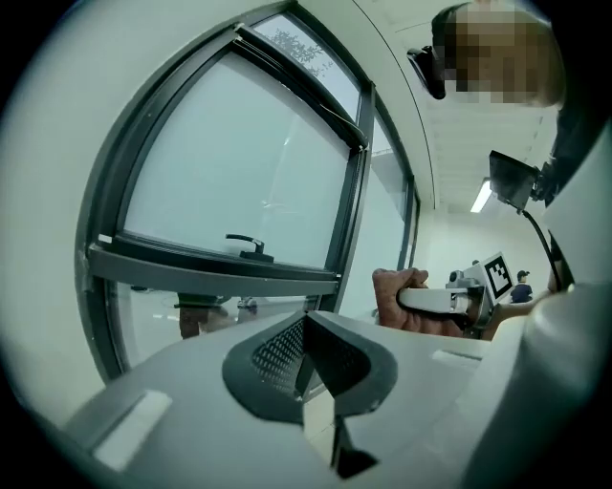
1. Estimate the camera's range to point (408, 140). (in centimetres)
114.8 cm.
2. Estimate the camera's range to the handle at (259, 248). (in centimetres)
48.1 cm.
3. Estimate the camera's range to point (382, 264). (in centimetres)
123.1 cm.
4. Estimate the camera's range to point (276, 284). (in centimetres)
50.2 cm.
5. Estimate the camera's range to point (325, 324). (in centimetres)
8.7 cm.
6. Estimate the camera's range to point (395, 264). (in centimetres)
154.4 cm.
